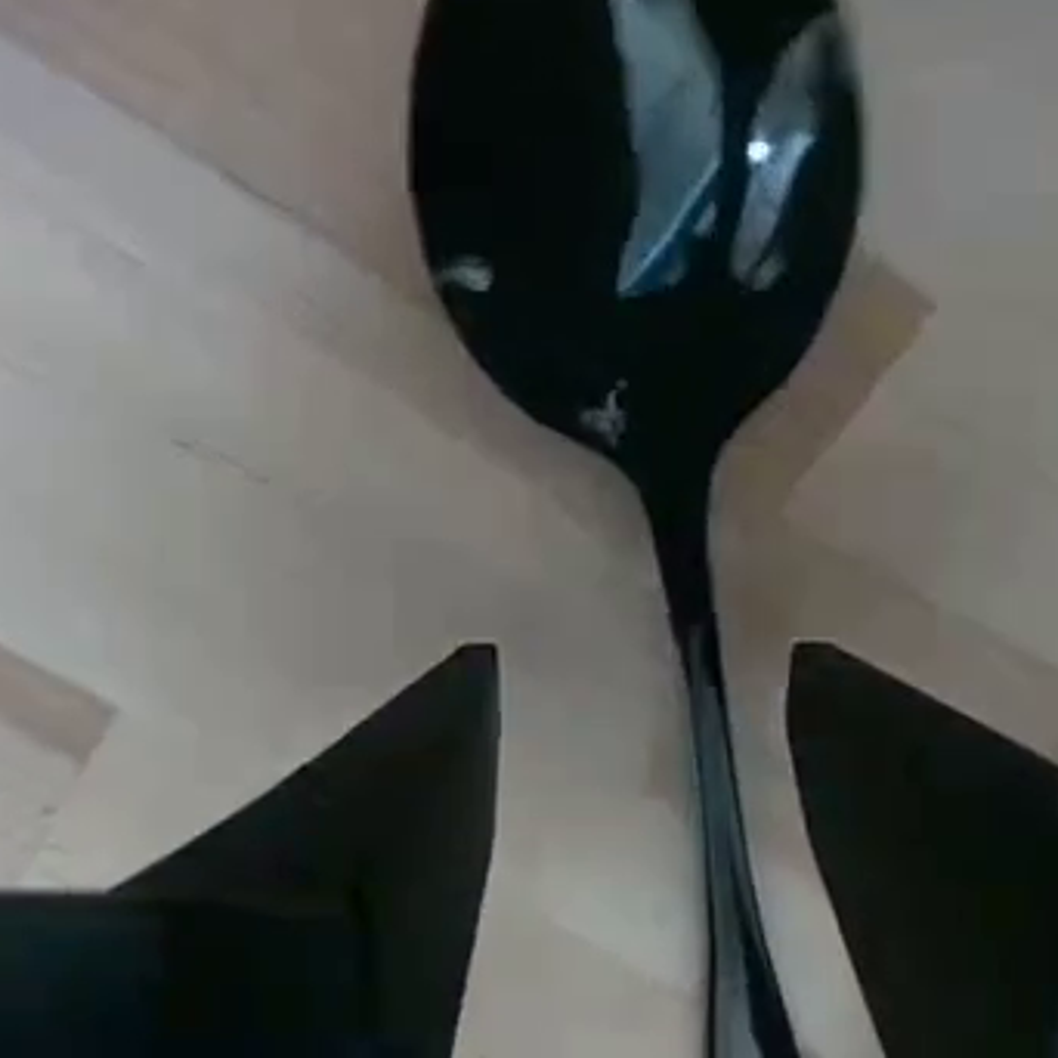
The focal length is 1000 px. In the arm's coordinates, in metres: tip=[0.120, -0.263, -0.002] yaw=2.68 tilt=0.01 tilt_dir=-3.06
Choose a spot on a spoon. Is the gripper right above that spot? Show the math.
Spoon: pixel (638, 224)
Going straight down, the gripper lands at: (634, 651)
Gap right in the picture: about -0.001 m
Gap up in the picture: about 0.047 m
Picture right, in the arm's axes = (cos(yaw), sin(yaw)) = (cos(2.68), sin(2.68)) = (-0.895, 0.445)
Picture up, in the arm's axes = (-sin(yaw), cos(yaw)) = (-0.445, -0.895)
Move = gap right * picture right + gap up * picture up = -0.001 * (-0.895, 0.445) + 0.047 * (-0.445, -0.895) = (-0.020, -0.043) m
Target = tip + move = (0.120, -0.263) + (-0.020, -0.043) = (0.100, -0.306) m
Distance to move = sqrt((-0.020)^2 + (-0.043)^2) = 0.047 m
Lined up (within 0.02 m)? 0.047 >= 0.02, so no
